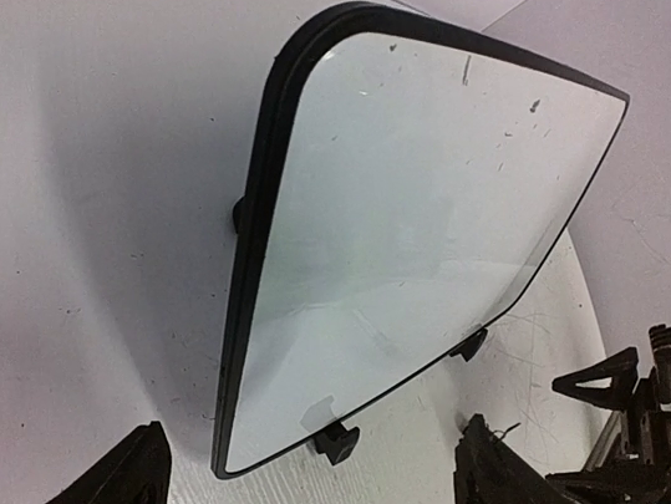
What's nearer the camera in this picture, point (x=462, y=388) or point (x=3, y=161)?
point (x=3, y=161)
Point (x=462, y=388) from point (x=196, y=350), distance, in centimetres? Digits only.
23.5
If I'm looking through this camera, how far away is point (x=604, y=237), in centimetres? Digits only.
62.7
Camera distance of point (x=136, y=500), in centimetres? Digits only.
7.5
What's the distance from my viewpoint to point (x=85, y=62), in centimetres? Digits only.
22.4
